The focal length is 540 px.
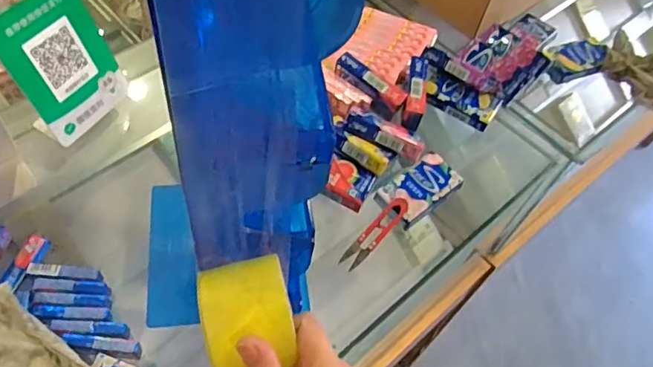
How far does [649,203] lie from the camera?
177.1cm

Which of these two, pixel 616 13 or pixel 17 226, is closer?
pixel 17 226

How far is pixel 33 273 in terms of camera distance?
509 millimetres

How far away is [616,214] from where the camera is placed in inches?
62.20

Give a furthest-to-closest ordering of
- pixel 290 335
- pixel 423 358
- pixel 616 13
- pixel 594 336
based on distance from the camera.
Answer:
pixel 594 336, pixel 423 358, pixel 616 13, pixel 290 335

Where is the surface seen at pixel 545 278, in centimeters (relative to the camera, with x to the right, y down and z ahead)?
(58.9, 25.8, 152.0)

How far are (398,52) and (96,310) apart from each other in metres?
0.475

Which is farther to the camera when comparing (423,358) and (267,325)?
(423,358)

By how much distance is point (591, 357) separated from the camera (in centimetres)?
146.2

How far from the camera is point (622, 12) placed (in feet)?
3.751

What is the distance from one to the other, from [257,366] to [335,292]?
0.499 m

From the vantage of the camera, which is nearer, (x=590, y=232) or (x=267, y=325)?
(x=267, y=325)

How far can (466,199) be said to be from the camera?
0.957 meters

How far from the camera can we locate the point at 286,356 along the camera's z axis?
0.355 meters

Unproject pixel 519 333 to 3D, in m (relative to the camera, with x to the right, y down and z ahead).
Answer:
(0.505, 0.393, 1.476)

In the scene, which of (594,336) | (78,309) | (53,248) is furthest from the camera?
(594,336)

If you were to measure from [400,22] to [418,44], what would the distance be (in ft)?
0.161

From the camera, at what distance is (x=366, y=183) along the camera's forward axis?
0.602 m

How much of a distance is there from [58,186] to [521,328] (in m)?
1.243

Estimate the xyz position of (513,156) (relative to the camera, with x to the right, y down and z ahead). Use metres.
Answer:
(0.309, -0.045, 0.925)

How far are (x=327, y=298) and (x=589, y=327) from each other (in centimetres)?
96.6

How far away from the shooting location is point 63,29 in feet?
1.868

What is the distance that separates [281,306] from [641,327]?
56.90 inches
